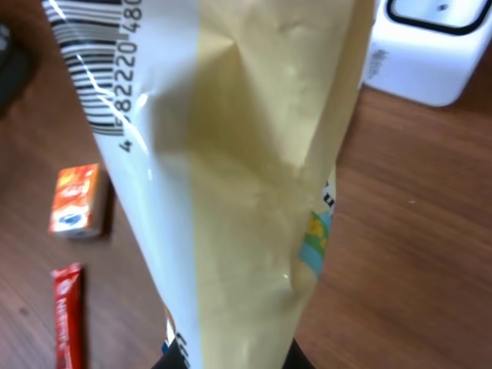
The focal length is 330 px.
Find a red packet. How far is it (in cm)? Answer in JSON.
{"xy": [67, 276], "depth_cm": 34.1}
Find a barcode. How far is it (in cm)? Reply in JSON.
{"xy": [85, 21], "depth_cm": 6.2}
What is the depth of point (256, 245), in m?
0.07
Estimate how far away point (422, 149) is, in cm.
28.8
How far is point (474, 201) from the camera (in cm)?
26.3
